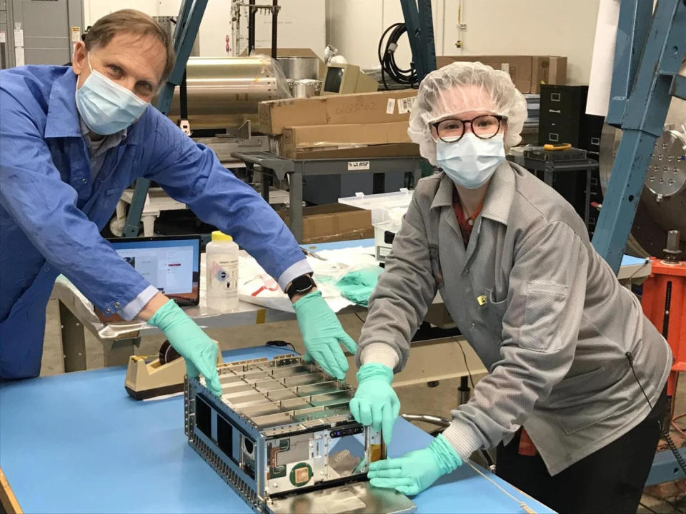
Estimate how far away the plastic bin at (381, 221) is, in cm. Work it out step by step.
Opposite edges: (337, 201), (410, 201)
Real span across the view: about 21.9 cm
Span in the image = 410 - 337 = 73 px
Focal length: about 790 px
Depth = focal length * real span / span in the image = 790 * 21.9 / 73 = 237.0 cm
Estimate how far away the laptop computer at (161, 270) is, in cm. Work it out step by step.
Opposite edges: (110, 242), (201, 242)
Real span across the view: about 22.7 cm
Span in the image = 201 - 110 = 91 px
Depth = focal length * real span / span in the image = 790 * 22.7 / 91 = 197.1 cm
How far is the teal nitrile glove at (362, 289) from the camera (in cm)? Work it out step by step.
Opposite edges: (373, 265), (356, 305)
Real span across the view: about 11.6 cm
Span in the image = sqrt((373 - 356)^2 + (305 - 265)^2) = 43 px
Depth = focal length * real span / span in the image = 790 * 11.6 / 43 = 213.1 cm
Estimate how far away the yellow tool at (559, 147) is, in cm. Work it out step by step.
Opposite edges: (543, 147), (571, 146)
Real span across the view: about 15.8 cm
Span in the image = sqrt((571 - 543)^2 + (147 - 146)^2) = 28 px
Depth = focal length * real span / span in the image = 790 * 15.8 / 28 = 445.8 cm
